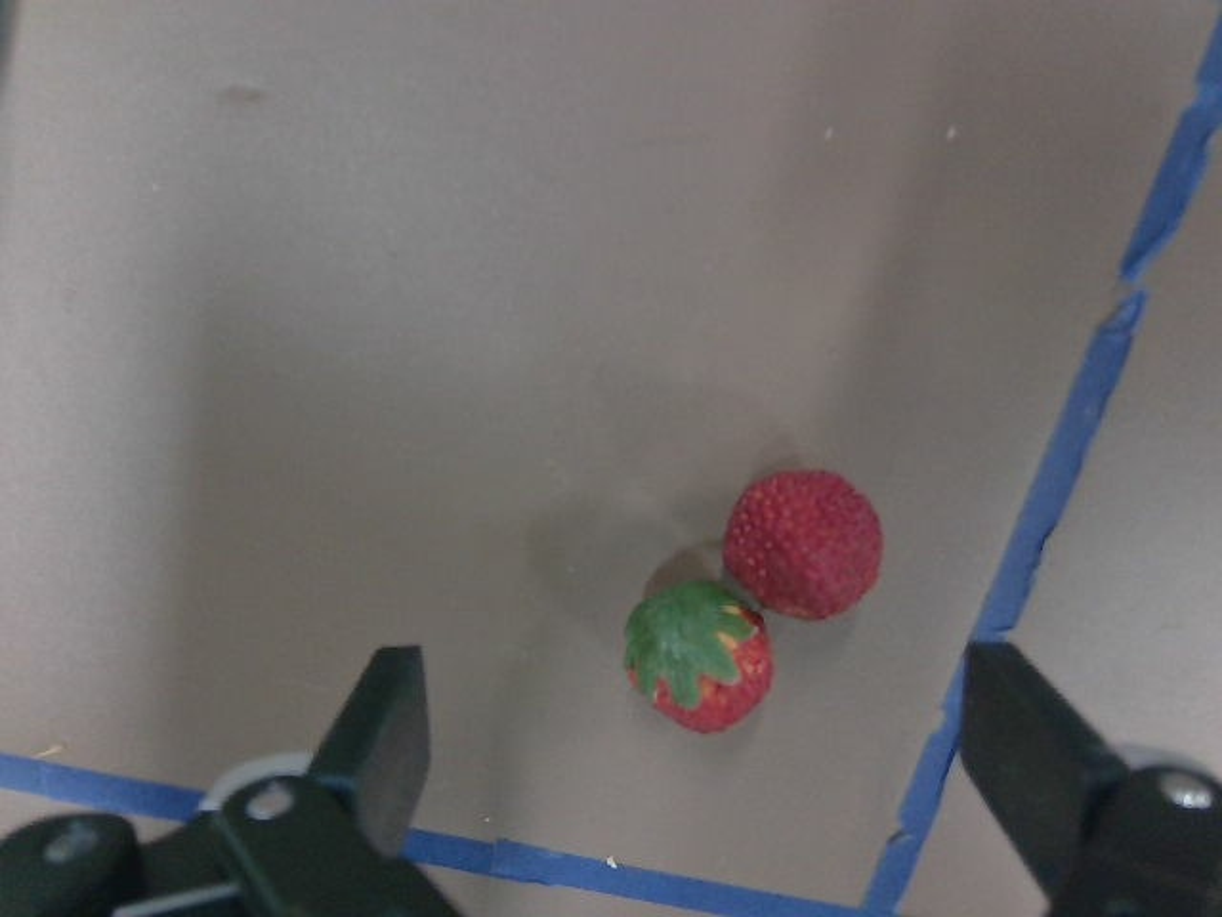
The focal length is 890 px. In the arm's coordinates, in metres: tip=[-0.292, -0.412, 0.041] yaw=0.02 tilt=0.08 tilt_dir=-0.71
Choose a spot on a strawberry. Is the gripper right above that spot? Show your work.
Strawberry: pixel (697, 658)
Going straight down, the gripper lands at: (675, 605)
Offset right in the image ≈ 0.004 m
Offset up in the image ≈ -0.008 m
Image right, in the arm's axes = (cos(yaw), sin(yaw)) = (cos(0.02), sin(0.02)) = (1.000, 0.020)
Image up, in the arm's axes = (-sin(yaw), cos(yaw)) = (-0.020, 1.000)
Move = offset right * image right + offset up * image up = 0.004 * (1.000, 0.020) + (-0.008) * (-0.020, 1.000) = (0.004, -0.008) m
Goal = tip + move = (-0.292, -0.412) + (0.004, -0.008) = (-0.288, -0.420) m
Distance to move = sqrt(0.004^2 + (-0.008)^2) = 0.009 m
Lined up (within 0.02 m)? 0.009 < 0.02, so yes
